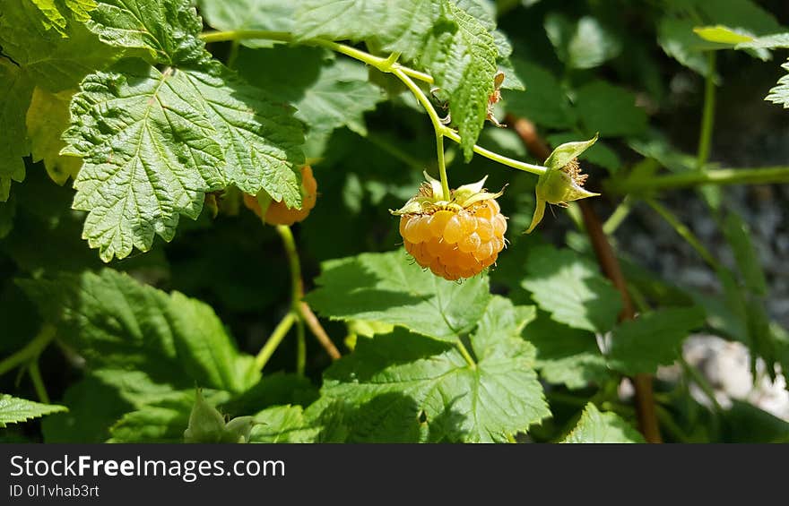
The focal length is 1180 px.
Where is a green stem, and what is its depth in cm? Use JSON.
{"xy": [383, 67], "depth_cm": 19.6}
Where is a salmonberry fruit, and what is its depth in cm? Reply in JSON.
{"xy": [453, 229], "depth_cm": 18.7}
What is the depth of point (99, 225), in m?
0.179
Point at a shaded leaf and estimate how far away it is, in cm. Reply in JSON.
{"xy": [143, 330], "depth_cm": 22.9}
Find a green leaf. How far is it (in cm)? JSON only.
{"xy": [172, 150], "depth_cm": 18.7}
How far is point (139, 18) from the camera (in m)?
0.190
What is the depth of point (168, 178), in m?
0.185
